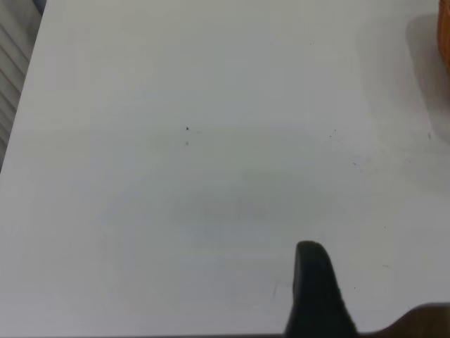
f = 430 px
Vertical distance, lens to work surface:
16.7in
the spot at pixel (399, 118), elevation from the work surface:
0.0in
